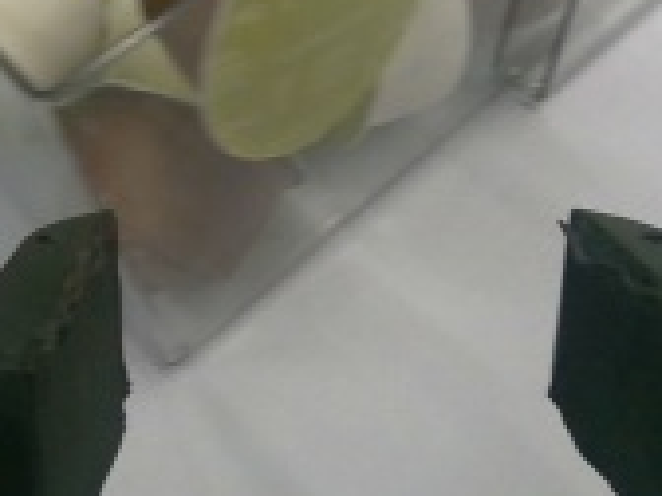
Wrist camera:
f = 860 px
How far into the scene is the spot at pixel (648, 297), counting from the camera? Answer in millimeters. The depth is 86 mm.
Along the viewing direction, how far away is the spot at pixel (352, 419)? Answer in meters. Its depth is about 0.186 m.
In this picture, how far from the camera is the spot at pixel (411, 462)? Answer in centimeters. It's 18.1 cm away.
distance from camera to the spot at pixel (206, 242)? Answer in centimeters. Close to 16.4 cm.
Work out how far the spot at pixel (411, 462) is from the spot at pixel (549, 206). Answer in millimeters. 75 mm or so.
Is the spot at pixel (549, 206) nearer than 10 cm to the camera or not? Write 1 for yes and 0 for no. 0
